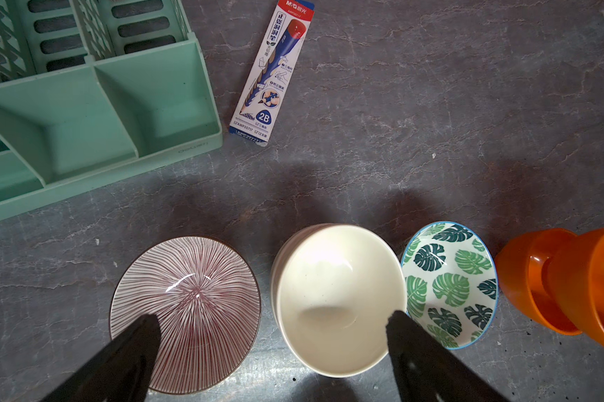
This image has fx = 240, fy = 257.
How far does the hand have to reach forward to get level with the stacked cream bowls located at <335, 299> (cm)? Just the number.
Answer:
10.8
How far does the hand have to reach forward to get level with the purple-lined bowl located at <189, 309> (cm)? Just the number.
Answer:
9.2
How much left-right adjustment before the fingers are lined up with the purple-lined bowl located at <189, 309> (cm)? Just the number. Use signs: + is left.
Answer:
7.9
Compute the lateral displacement of the stacked cream bowls located at <335, 299> from the center of the fingertips. In cm, please. Just the number. Use signs: + is left.
Answer:
-6.6
